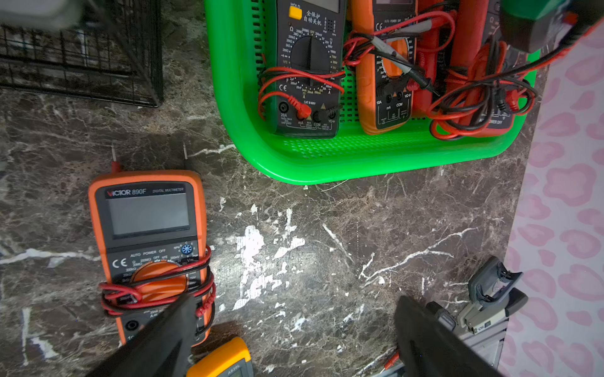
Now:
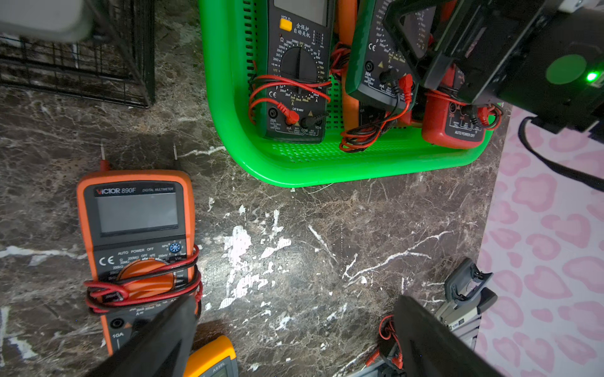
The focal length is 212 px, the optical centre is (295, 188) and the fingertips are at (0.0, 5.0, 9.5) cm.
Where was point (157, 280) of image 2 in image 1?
[170, 282]
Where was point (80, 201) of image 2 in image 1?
[91, 204]
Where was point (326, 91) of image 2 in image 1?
[339, 82]
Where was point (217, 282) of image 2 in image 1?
[230, 283]
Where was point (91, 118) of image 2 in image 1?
[101, 119]
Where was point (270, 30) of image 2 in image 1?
[279, 19]
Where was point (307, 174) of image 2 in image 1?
[320, 170]
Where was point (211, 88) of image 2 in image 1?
[218, 84]
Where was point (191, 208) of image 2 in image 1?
[202, 208]
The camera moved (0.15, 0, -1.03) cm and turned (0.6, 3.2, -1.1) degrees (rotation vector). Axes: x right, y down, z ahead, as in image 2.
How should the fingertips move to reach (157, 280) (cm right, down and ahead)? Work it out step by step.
Same point in image 1: (170, 282)
Lens distortion: small
Corrected for the turn = (170, 282) rotated by (-0.6, -3.2, 1.1) degrees = (151, 285)
Parallax in x = 151 - 157 = -6 px, too small to triangulate
Depth by eye: about 19.1 cm
Right of the camera: about -12.4 cm
Down from the camera: about 7.8 cm
From the fingertips = (right, down, depth) - fingertips = (-12.4, 7.8, 19.1) - (0.0, 5.0, 9.5) = (-12.4, 2.8, 9.6) cm
Between the fingers? no
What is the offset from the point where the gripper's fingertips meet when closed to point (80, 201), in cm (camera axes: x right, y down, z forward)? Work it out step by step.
Same point in image 1: (91, 204)
Lens distortion: small, but non-square pixels can throw off triangulation
Depth by eye: about 16.3 cm
Right of the camera = (x - centre x) * depth / focal length = (80 - 295) * 16.3 / 212 = -16.5 cm
Down from the camera = (y - centre y) * depth / focal length = (201 - 188) * 16.3 / 212 = 1.0 cm
From the fingertips = (right, down, depth) - fingertips = (-16.5, 1.0, 16.3) - (0.0, 5.0, 9.5) = (-16.5, -4.0, 6.8) cm
Between the fingers? no
